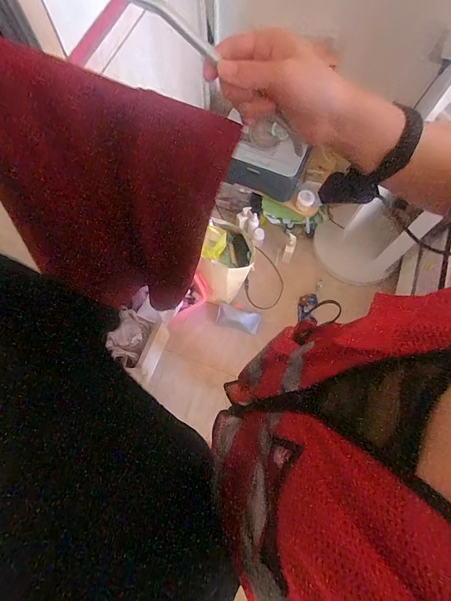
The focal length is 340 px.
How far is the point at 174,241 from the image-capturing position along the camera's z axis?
2.174 ft

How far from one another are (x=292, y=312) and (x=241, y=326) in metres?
0.27

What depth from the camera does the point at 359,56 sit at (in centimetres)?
113.8

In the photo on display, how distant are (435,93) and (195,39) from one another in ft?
4.29

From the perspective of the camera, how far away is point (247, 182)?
139.9 cm

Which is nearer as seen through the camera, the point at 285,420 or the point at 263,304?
the point at 285,420

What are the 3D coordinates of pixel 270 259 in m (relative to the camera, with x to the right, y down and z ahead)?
(0.210, -0.193, 1.600)

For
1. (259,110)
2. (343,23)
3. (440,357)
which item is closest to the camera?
(440,357)

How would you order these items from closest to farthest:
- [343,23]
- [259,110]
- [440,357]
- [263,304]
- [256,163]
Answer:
[440,357]
[259,110]
[343,23]
[256,163]
[263,304]

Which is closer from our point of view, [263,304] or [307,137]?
[307,137]

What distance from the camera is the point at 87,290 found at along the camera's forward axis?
2.278 ft

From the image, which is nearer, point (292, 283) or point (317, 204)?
point (317, 204)

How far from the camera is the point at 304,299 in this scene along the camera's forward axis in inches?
59.79

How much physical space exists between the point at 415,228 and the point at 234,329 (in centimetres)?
82.1

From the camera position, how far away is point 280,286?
1.58 metres

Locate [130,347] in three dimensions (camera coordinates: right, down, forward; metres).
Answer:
(-0.289, 0.144, 1.033)

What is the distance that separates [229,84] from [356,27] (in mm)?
1038

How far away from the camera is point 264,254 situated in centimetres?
159.8

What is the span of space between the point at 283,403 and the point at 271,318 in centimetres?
118.6

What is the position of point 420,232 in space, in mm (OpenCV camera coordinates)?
(758, -263, 1335)

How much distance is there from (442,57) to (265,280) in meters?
0.97

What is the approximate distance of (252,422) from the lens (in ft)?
1.41

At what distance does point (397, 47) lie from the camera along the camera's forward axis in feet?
3.51
